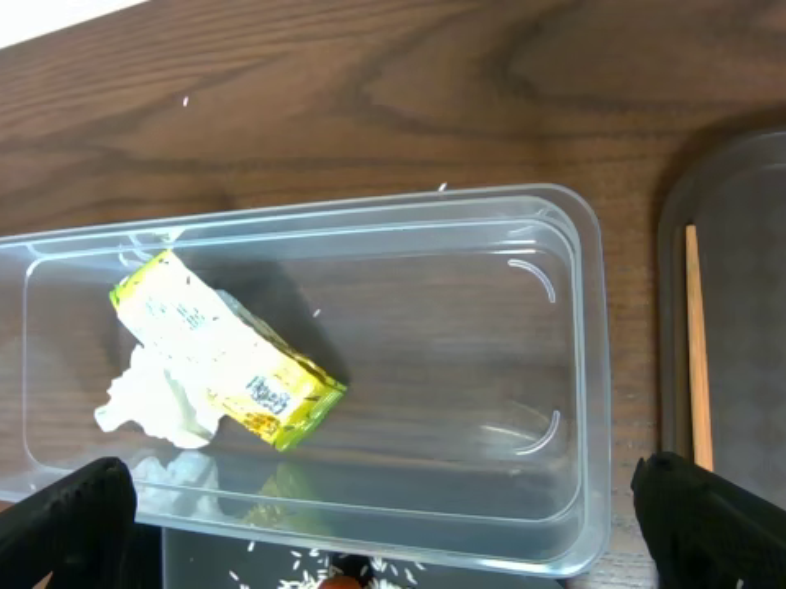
The side-to-side move that centers the gripper on the stick @ [696, 318] is 146 mm right.
To be level with the stick @ [696, 318], the gripper must still advance 146 mm.
